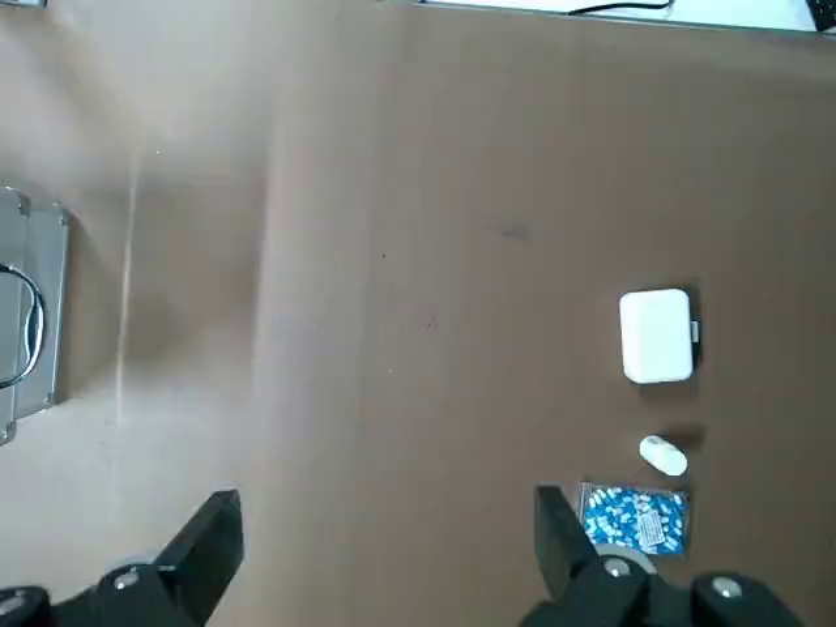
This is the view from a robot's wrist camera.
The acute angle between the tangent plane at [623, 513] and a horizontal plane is 4 degrees.
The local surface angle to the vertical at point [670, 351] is 89 degrees.
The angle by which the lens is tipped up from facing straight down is 3 degrees.
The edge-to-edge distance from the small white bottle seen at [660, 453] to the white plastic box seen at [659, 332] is 6.9 cm.
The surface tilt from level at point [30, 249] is 88 degrees.
